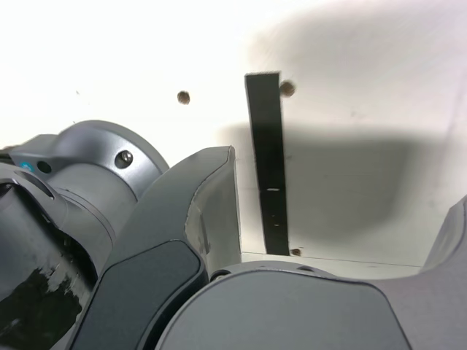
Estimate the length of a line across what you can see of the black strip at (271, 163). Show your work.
True size ~ 1.9 cm
Opposite edges: (256, 165), (284, 163)
Apparent size = sqrt((284 - 256)**2 + (165 - 163)**2) = 28 px
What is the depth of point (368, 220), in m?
0.201
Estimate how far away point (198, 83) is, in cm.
17.3
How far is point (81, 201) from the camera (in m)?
0.169
